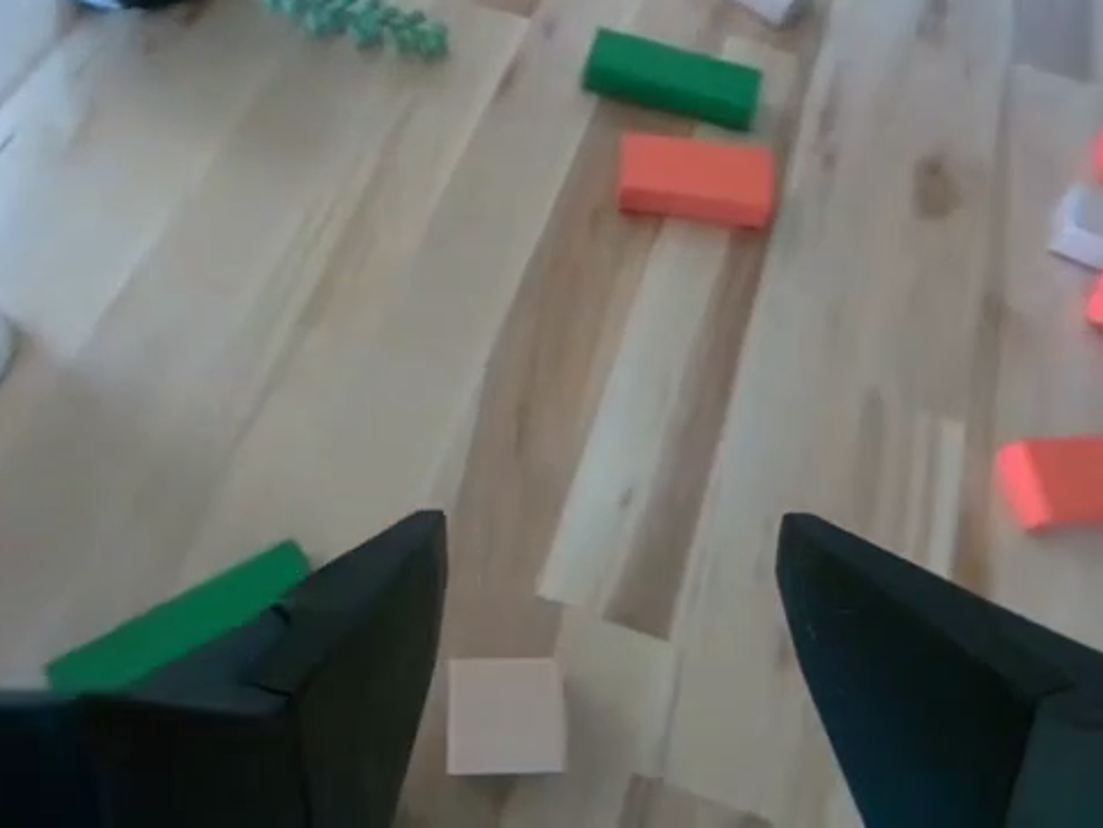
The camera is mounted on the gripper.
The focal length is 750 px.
Input: Does reaching the green bar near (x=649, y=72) with the camera take a longer move than reaching the plain tan wooden cube near (x=504, y=716)?
Output: yes
Input: If a second camera were placed far out along the first camera's view direction, facing back at it, which object would it see as more distant, the green bar or the plain tan wooden cube near (x=504, y=716)?
Output: the plain tan wooden cube
